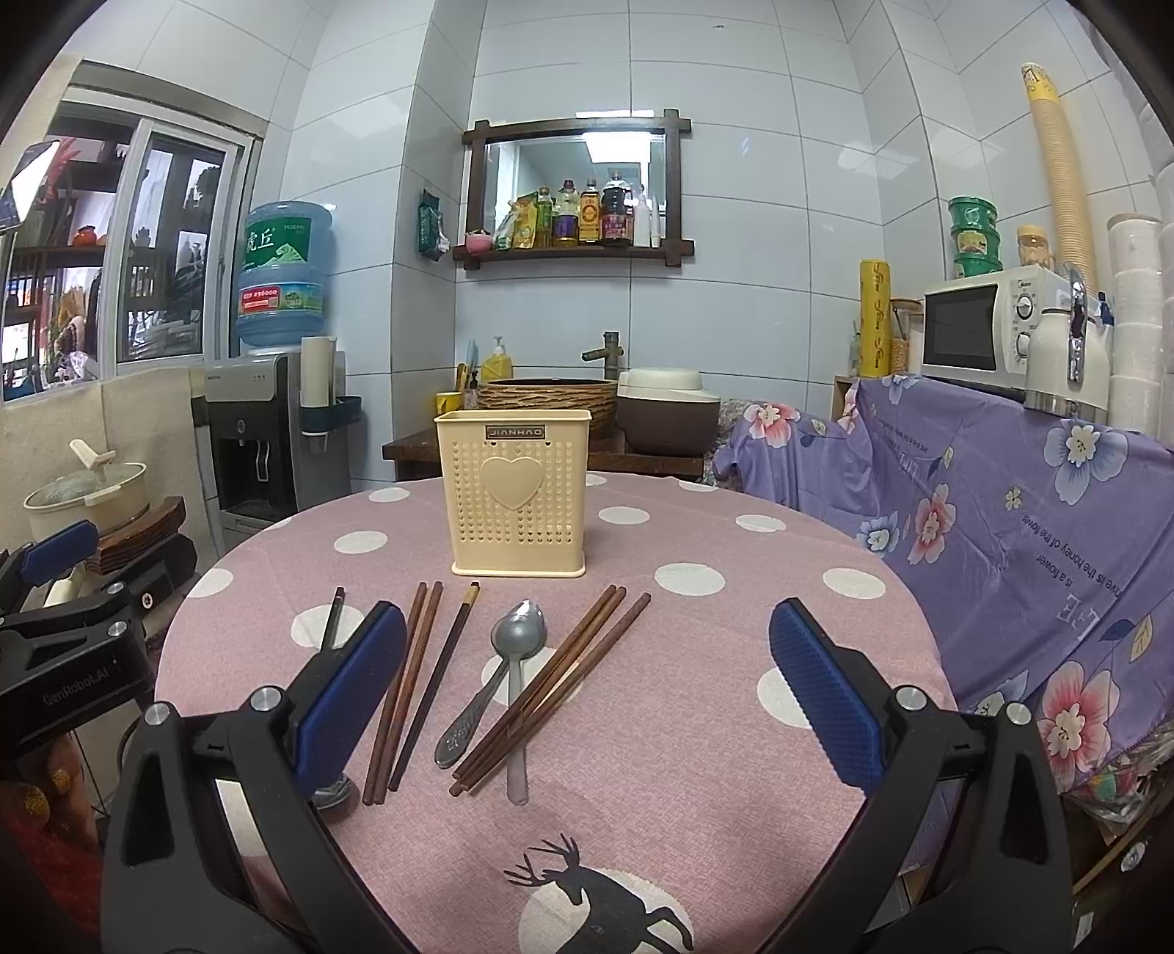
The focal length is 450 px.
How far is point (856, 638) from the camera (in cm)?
30.8
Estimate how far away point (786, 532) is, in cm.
54.2
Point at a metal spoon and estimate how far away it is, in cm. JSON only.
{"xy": [519, 634], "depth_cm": 31.0}
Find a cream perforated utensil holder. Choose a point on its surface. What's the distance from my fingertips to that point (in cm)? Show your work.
Where the fingertips would meet: at (590, 599), depth ≈ 12.9 cm
Cream perforated utensil holder: at (515, 468), depth ≈ 40.4 cm
Ahead = object depth − fingertip depth = 40.4 − 12.9 = 27.5 cm
Right of the fingertips ≈ -6.5 cm
Down from the fingertips ≈ -4.2 cm
Distance = √(ahead² + right² + down²) = √(27.5² + (-6.5)² + (-4.2)²) = 28.6 cm
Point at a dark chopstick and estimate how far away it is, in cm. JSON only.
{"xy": [470, 594], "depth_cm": 38.3}
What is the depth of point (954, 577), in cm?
55.8
